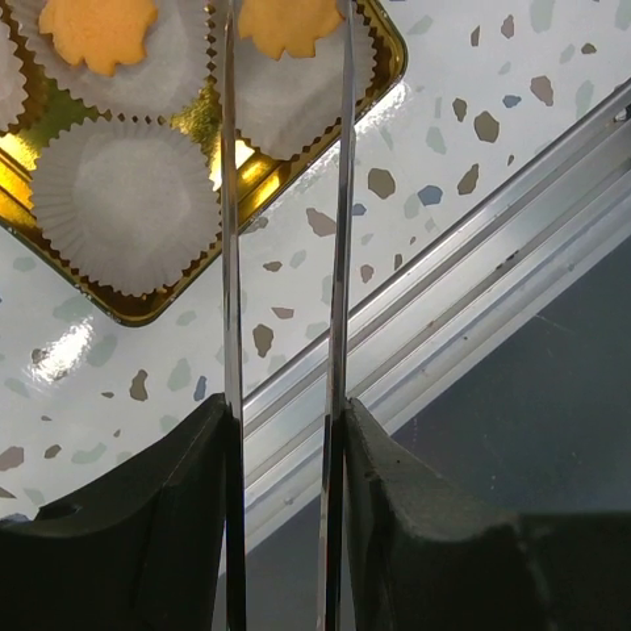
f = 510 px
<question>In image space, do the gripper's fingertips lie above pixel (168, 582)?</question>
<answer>yes</answer>
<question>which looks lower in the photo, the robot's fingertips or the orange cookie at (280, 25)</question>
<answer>the robot's fingertips</answer>
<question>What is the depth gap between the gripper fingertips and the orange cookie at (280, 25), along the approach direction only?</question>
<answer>130 mm</answer>
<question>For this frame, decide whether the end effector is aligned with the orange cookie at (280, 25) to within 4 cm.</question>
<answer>no</answer>
